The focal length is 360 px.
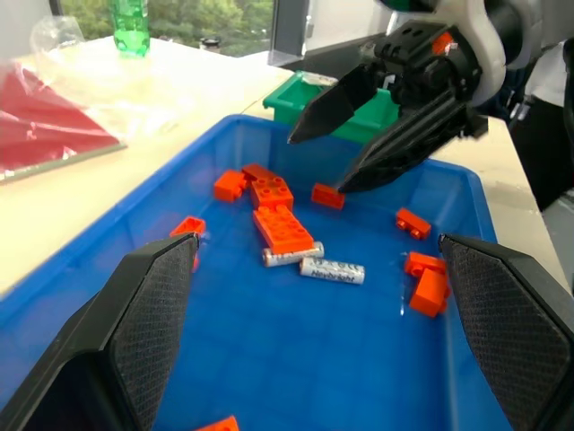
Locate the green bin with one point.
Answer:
[309, 92]

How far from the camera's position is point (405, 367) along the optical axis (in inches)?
8.27

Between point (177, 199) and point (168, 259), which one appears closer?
point (168, 259)

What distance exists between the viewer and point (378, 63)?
0.221 metres

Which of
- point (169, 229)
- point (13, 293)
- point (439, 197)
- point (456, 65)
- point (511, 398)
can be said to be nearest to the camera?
point (511, 398)

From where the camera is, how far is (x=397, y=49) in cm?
19.9

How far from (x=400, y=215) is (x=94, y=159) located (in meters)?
0.317

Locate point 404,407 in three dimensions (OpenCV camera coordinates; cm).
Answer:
(6.5, 10.3, 19.2)

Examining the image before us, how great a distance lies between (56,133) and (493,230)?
16.33 inches

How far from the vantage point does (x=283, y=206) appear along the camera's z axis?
30.2 cm

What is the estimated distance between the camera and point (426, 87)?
7.39 inches

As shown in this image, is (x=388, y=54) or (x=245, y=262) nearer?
(x=388, y=54)

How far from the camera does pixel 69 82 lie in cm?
46.9

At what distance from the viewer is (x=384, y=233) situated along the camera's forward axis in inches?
12.29

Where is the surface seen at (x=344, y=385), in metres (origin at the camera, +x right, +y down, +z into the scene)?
(0.034, 0.094, 0.198)

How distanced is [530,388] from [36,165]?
0.402 m

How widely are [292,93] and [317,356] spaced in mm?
295

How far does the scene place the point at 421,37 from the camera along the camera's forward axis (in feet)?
0.625

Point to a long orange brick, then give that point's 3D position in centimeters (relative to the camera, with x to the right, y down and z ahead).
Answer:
[281,227], at (-0.3, 0.7, 27.5)
